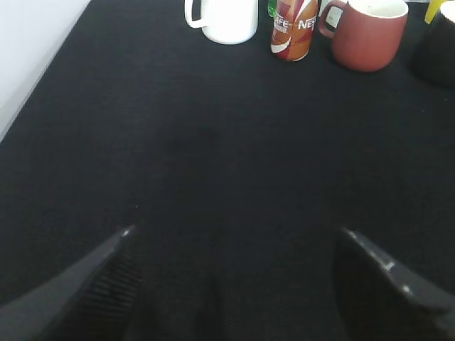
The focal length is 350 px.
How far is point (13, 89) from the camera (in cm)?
45.5
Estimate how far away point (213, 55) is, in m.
0.500
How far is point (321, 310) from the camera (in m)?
0.262
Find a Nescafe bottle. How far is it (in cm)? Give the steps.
Pixel: (293, 30)
Endpoints: (273, 25), (313, 32)
Span in pixels = √((313 - 273)² + (32 - 25)²) = 41 px
Real span ≈ 5.6 cm
Distance = focal length · real span / span in pixels = 350 · 5.6 / 41 = 47.8 cm
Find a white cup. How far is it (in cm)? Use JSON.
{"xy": [229, 18], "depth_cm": 49.7}
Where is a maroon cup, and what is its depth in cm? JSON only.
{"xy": [369, 34], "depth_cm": 45.5}
